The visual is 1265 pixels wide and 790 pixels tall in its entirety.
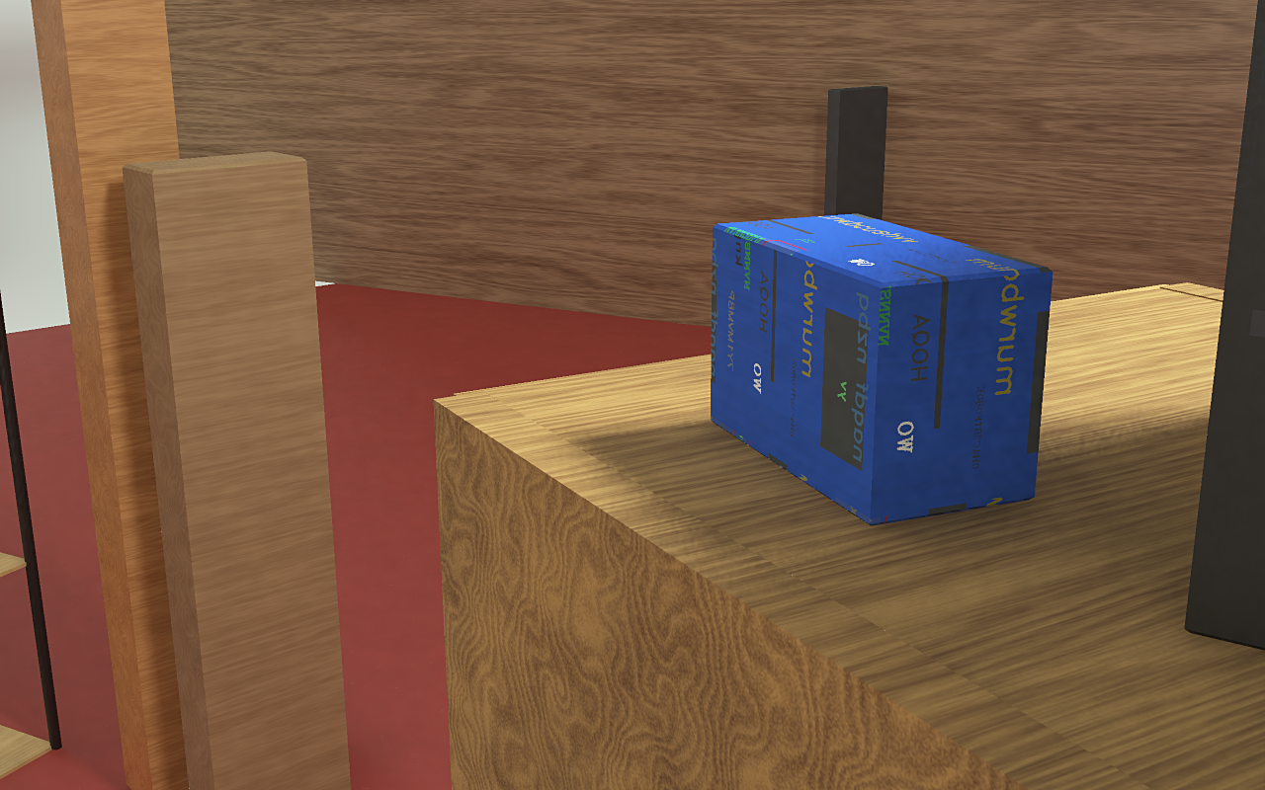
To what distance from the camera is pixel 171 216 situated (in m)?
1.592

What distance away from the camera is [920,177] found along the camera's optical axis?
4132 millimetres

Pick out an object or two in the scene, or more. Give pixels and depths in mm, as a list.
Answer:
- box [881,361]: 249 mm

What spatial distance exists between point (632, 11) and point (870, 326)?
4.353 m

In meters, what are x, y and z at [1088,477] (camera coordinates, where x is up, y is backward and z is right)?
(-0.017, -0.283, 0.093)

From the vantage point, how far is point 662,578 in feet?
0.815

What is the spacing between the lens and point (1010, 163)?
13.122ft

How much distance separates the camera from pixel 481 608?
1.079ft

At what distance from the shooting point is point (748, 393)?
11.76 inches

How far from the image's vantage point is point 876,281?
0.247 metres

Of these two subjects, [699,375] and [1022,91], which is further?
[1022,91]

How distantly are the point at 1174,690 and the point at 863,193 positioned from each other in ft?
13.228

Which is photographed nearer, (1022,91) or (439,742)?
(439,742)

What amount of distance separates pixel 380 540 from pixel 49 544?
2.191 ft

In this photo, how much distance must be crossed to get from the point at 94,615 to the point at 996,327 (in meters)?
2.507

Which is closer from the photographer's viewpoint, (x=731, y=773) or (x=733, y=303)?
(x=731, y=773)

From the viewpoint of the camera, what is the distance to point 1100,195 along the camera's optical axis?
12.815ft

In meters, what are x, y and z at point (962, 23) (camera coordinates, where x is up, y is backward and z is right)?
(1.056, -3.964, 0.936)
